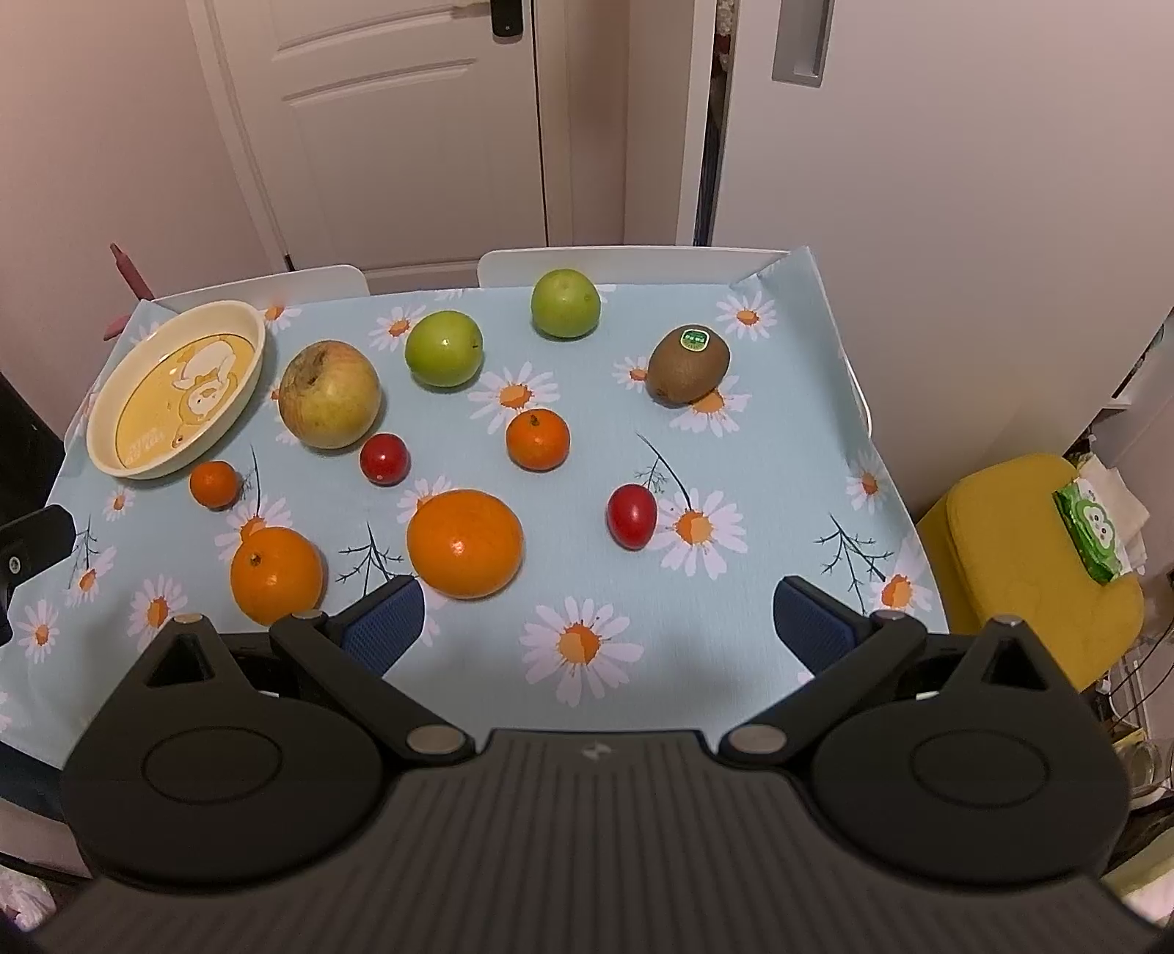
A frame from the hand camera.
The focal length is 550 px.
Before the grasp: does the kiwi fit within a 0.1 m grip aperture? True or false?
True

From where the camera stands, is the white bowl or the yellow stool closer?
The white bowl

